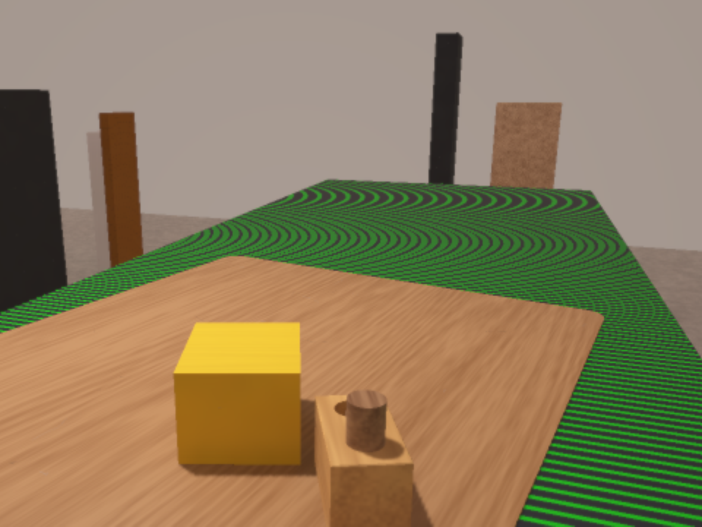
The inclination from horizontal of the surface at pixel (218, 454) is 90 deg.
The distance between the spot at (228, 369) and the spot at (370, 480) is 9.0cm.
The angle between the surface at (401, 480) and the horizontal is 90 deg.
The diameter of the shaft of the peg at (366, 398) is 1.7cm.
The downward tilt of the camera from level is 15 deg.
